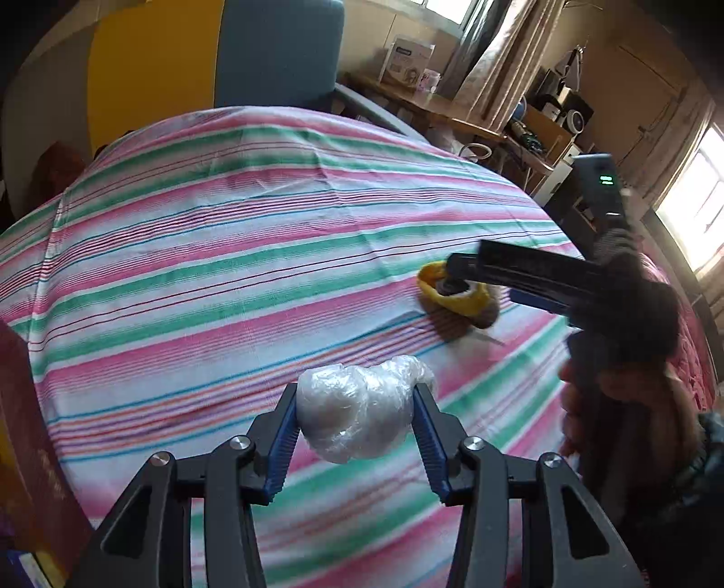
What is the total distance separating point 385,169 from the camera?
1.173ft

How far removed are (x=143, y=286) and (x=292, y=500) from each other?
190 mm

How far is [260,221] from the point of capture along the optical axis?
0.241 meters

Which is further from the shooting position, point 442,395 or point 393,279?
point 393,279

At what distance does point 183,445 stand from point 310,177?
0.966ft

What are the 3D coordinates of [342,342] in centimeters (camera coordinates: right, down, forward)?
(-1.0, 2.0, 20.0)

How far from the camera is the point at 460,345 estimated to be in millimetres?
228

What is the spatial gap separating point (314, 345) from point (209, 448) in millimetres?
101

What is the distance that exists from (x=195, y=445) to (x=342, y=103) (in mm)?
907

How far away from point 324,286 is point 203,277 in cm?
10.0

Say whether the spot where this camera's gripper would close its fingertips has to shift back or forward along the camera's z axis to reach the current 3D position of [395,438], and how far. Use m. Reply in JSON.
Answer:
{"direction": "back", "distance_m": 0.020}

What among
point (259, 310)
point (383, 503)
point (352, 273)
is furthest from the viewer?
point (352, 273)

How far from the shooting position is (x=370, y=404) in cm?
10.2

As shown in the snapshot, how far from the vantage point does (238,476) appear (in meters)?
0.061

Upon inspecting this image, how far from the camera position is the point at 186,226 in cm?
21.4

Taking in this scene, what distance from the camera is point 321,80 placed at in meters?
0.602

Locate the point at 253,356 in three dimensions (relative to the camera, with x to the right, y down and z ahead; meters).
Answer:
(-0.069, 0.028, 0.175)

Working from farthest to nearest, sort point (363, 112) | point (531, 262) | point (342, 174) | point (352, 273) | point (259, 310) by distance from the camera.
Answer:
1. point (363, 112)
2. point (342, 174)
3. point (352, 273)
4. point (259, 310)
5. point (531, 262)

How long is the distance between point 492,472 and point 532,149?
178.0 cm

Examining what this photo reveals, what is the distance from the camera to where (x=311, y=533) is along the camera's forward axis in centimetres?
12.2

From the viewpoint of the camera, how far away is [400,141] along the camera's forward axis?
401 millimetres

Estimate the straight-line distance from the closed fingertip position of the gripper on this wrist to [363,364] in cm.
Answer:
6.5

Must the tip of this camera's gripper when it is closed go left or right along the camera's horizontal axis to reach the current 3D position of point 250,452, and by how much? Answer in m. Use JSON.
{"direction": "left", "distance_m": 0.031}

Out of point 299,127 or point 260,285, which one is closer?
point 260,285

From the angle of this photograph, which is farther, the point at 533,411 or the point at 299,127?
the point at 299,127

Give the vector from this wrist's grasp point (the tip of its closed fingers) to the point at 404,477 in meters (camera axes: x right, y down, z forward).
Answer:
(0.032, 0.071, 0.025)

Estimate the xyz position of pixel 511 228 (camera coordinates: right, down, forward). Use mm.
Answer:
(252, -140, 385)
